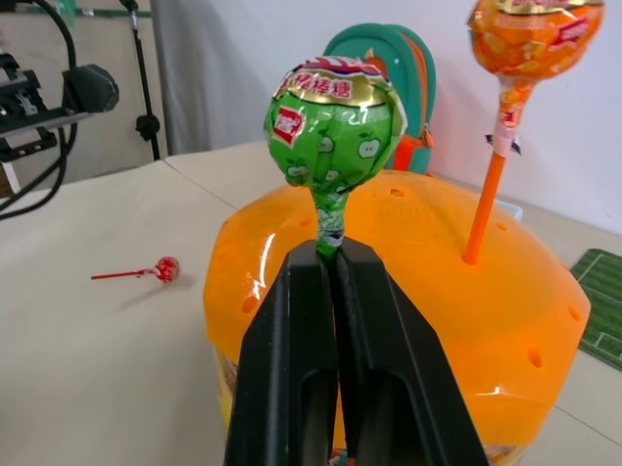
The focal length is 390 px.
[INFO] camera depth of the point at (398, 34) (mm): 589
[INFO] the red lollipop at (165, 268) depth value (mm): 393
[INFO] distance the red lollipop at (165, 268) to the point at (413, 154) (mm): 410
